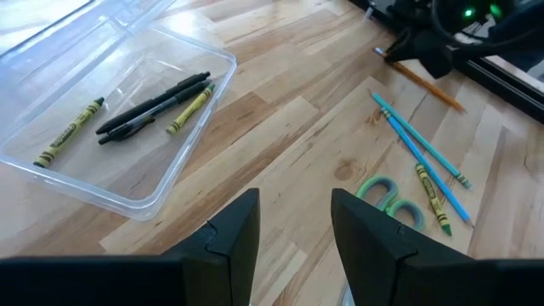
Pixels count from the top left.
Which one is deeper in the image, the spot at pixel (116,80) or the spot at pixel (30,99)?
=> spot at pixel (116,80)
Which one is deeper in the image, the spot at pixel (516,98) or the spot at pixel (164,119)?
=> spot at pixel (516,98)
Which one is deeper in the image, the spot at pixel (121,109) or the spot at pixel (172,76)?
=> spot at pixel (172,76)
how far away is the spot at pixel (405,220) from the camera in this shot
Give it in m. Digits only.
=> 0.298
